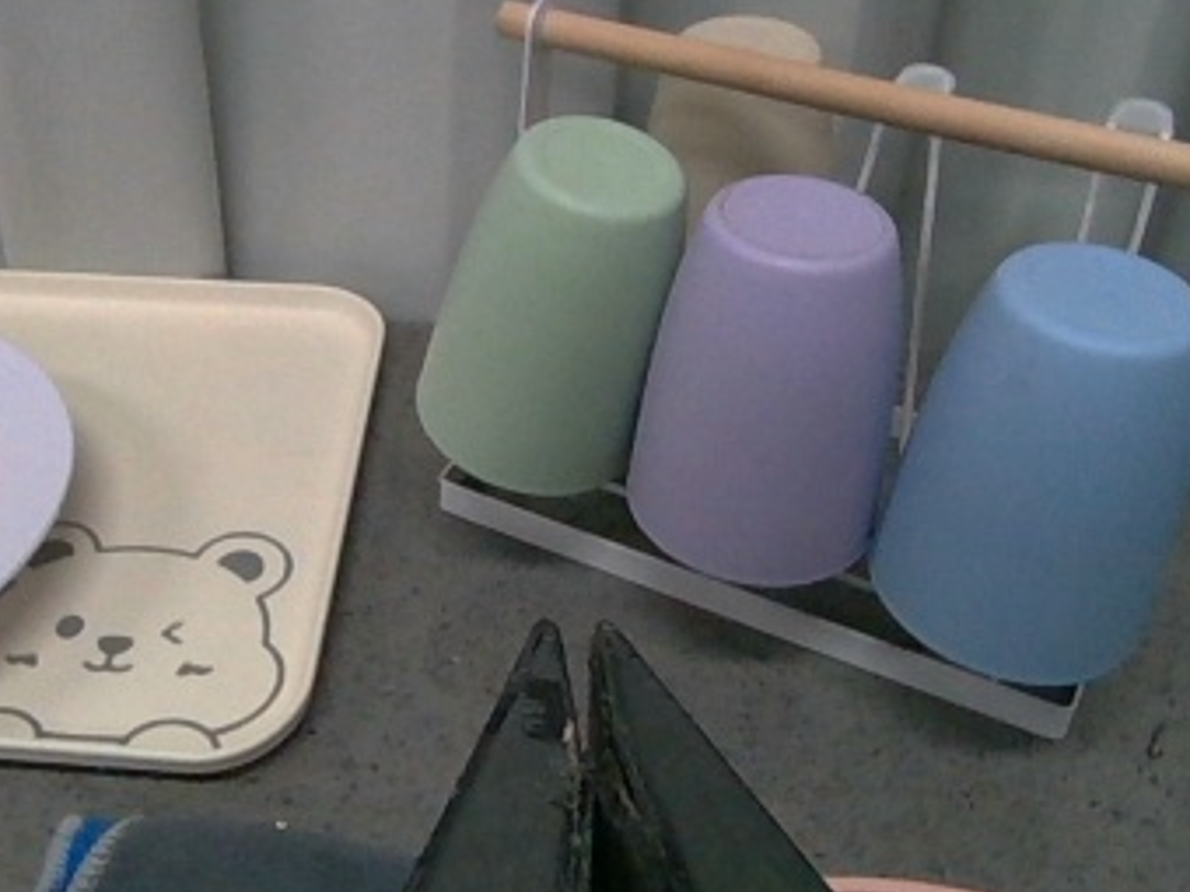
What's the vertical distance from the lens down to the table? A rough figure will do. 34 centimeters.
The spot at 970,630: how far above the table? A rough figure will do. 7 centimeters.
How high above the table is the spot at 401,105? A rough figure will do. 11 centimeters.
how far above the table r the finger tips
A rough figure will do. 27 centimeters.
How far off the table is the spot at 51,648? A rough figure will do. 0 centimeters.
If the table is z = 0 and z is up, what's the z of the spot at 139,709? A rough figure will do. 0 centimeters.
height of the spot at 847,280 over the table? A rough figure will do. 15 centimeters.
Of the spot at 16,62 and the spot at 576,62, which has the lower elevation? The spot at 16,62.
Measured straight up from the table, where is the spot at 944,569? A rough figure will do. 8 centimeters.
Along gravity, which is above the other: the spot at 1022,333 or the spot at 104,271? The spot at 1022,333.
